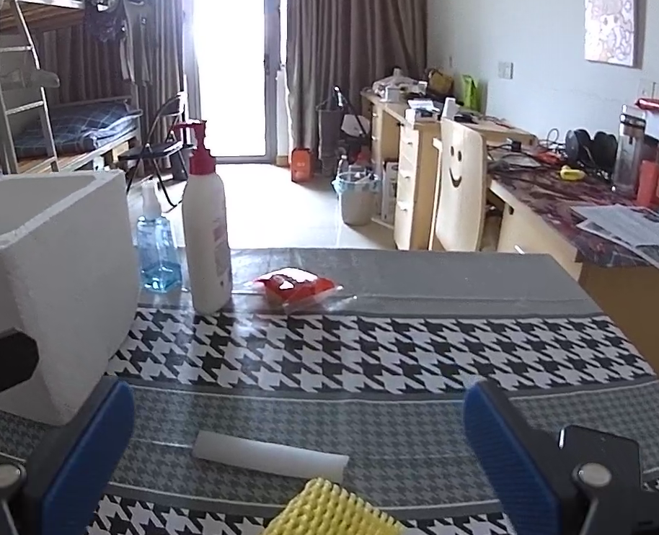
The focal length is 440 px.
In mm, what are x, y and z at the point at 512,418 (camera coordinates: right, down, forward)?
(43, 35, 92)

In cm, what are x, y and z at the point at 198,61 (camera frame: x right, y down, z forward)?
(-114.7, -184.8, 352.2)

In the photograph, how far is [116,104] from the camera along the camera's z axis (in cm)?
333.6

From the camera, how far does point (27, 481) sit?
0.06 meters

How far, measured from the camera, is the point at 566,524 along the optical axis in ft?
0.20

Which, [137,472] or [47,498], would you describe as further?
[137,472]

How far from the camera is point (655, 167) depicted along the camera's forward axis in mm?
880

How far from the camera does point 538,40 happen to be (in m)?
1.64

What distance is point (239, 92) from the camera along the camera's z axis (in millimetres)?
3710

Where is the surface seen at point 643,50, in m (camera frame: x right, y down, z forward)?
(0.988, -0.658, 0.985)

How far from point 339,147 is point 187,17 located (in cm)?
182.6

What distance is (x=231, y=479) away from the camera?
0.27 metres

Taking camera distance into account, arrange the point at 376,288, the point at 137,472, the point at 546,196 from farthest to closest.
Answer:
1. the point at 546,196
2. the point at 376,288
3. the point at 137,472

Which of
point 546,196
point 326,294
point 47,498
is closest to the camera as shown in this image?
point 47,498

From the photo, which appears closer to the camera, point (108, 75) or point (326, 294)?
point (326, 294)

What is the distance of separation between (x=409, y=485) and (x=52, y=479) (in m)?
0.26

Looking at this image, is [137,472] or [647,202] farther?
[647,202]

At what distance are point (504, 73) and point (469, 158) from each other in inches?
51.63

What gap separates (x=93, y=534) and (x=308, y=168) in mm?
3393

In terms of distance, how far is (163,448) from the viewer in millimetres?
291

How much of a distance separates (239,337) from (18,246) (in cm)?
23.6

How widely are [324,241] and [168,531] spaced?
229.5cm

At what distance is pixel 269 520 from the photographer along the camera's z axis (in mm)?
246
